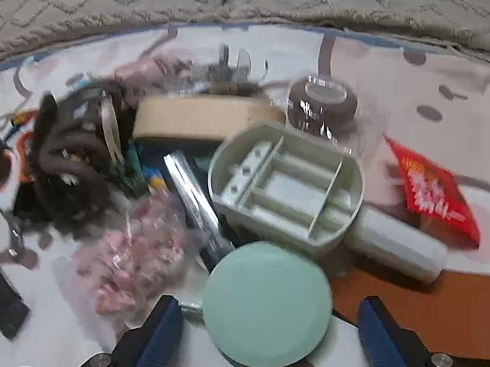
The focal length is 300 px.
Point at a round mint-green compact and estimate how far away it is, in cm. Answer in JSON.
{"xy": [267, 303], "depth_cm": 10.6}
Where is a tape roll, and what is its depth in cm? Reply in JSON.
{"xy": [326, 101], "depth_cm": 17.8}
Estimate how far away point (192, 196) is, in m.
0.133
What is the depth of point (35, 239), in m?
0.137
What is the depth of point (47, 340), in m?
0.103
